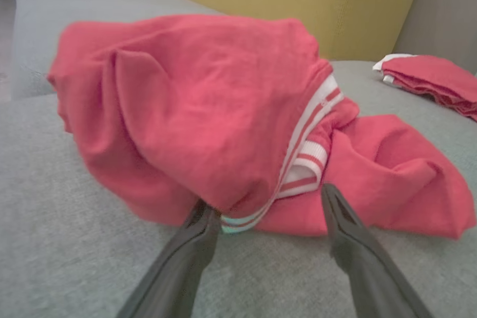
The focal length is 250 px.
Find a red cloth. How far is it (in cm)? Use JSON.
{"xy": [198, 93], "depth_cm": 9.6}
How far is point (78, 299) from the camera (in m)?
0.089
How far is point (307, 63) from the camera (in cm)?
13.9
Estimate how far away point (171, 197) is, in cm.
9.5
